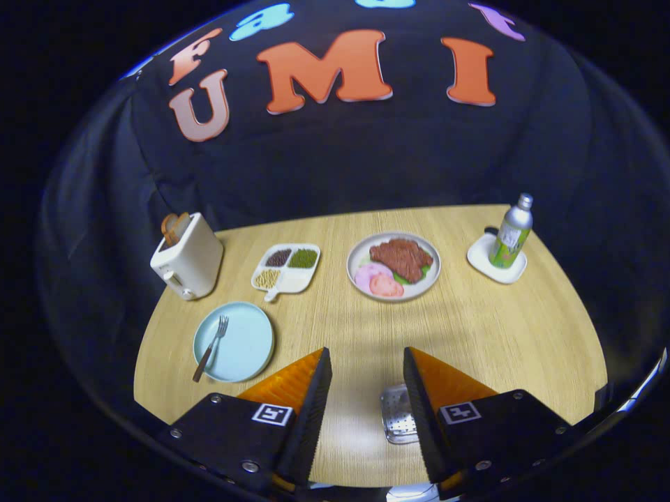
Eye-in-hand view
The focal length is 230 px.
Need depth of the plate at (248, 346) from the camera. 15.4 inches
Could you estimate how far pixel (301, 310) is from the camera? 17.6 inches
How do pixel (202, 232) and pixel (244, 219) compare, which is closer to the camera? pixel (202, 232)
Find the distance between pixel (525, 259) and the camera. 15.2 inches
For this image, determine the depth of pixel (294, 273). 20.6 inches
